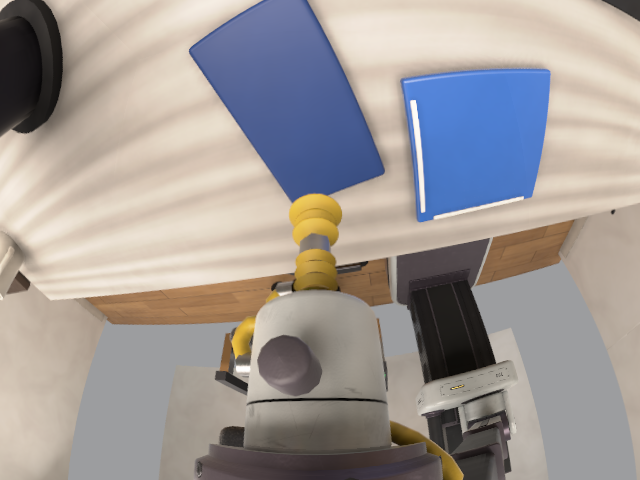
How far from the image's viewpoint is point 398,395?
2.303 metres

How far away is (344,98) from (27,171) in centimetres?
35.9

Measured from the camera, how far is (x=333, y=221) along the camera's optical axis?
0.380 ft

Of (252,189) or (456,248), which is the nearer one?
(252,189)

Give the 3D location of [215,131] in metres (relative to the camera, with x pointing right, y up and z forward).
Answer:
(-0.077, 0.080, 0.174)

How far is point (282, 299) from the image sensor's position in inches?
2.84

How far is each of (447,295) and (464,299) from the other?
8.6 centimetres

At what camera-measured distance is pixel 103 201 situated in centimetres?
21.1

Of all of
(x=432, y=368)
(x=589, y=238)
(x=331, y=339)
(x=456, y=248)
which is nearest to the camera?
(x=331, y=339)

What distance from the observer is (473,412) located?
0.634 m

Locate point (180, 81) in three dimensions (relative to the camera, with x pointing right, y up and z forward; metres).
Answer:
(-0.096, 0.109, 0.144)

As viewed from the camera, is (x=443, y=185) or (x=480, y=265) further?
(x=480, y=265)

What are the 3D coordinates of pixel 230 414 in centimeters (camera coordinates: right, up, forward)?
(-102.3, -199.4, 248.1)

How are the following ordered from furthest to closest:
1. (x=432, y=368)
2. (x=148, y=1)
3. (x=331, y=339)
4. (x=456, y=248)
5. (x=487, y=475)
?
(x=456, y=248), (x=432, y=368), (x=487, y=475), (x=148, y=1), (x=331, y=339)

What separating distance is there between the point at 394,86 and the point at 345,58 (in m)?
0.038

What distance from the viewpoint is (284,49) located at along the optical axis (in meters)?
0.130

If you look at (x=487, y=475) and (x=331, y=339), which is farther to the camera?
(x=487, y=475)

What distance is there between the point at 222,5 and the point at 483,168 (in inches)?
8.87

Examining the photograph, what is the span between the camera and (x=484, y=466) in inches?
6.50

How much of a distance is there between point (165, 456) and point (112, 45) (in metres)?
3.860

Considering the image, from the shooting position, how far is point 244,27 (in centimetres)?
11.8

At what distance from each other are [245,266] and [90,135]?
21.0 centimetres

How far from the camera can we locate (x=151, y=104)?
6.00 inches
